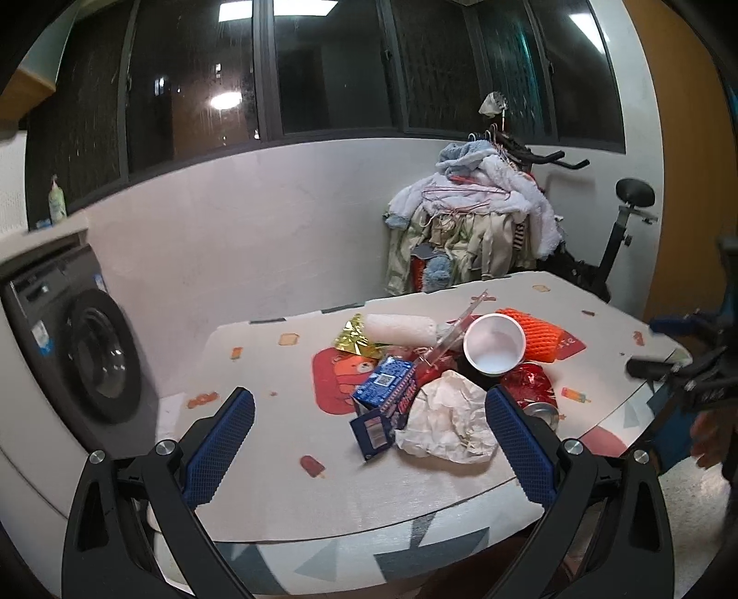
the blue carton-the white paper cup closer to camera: The blue carton.
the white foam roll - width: 5 centimeters.
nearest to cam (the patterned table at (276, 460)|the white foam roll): The patterned table.
